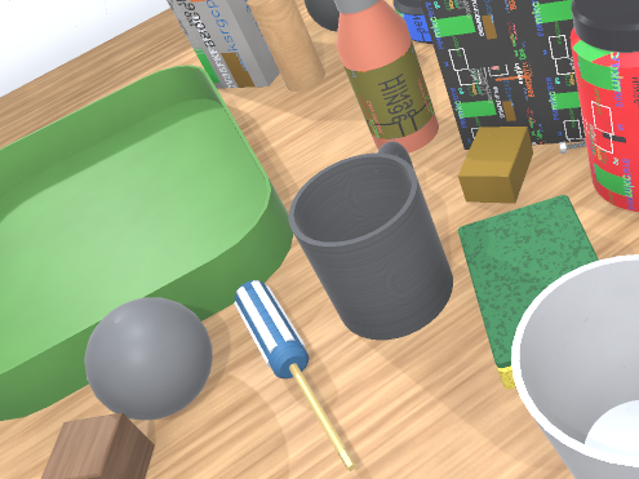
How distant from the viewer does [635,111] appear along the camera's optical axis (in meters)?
0.34

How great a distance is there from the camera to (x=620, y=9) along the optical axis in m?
0.33

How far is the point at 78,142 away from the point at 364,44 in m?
0.34

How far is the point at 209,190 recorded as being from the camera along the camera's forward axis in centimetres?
57.2

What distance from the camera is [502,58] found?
1.419 feet

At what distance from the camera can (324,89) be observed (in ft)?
2.06

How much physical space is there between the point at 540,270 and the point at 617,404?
0.256 ft

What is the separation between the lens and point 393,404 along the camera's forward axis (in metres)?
0.37

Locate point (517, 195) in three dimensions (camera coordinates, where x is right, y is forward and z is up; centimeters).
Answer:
(12.3, 44.1, 2.7)

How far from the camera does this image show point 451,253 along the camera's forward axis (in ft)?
1.41

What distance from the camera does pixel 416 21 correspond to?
604 millimetres

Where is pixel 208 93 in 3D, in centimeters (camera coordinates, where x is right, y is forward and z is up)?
(-10.1, 67.5, 13.4)

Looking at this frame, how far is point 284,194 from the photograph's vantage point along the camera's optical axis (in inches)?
21.15

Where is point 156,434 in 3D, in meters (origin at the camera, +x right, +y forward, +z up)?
(-0.090, 0.418, -0.109)
